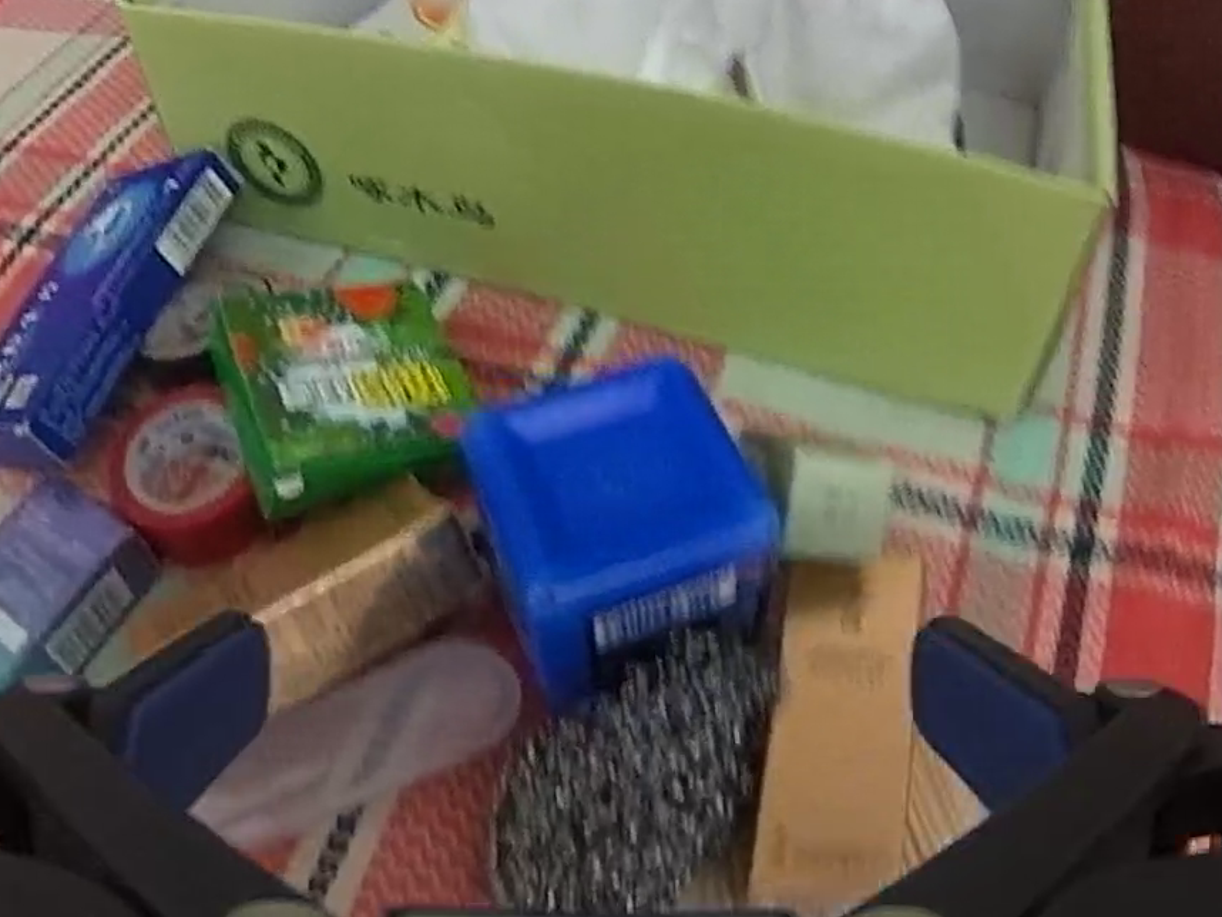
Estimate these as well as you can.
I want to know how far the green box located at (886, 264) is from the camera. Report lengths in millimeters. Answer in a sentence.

The estimated depth of the green box located at (886, 264) from the camera is 254 mm.

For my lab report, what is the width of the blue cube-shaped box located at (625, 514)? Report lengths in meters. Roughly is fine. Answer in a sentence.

A grasp on the blue cube-shaped box located at (625, 514) requires a jaw opening of about 0.06 m.

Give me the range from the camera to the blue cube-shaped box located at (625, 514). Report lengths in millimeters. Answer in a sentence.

Relative to the camera, the blue cube-shaped box located at (625, 514) sits at a depth of 211 mm.

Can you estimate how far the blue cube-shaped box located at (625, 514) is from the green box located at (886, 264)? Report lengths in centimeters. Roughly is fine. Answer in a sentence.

Between the green box located at (886, 264) and the blue cube-shaped box located at (625, 514), the distance is 10 cm.

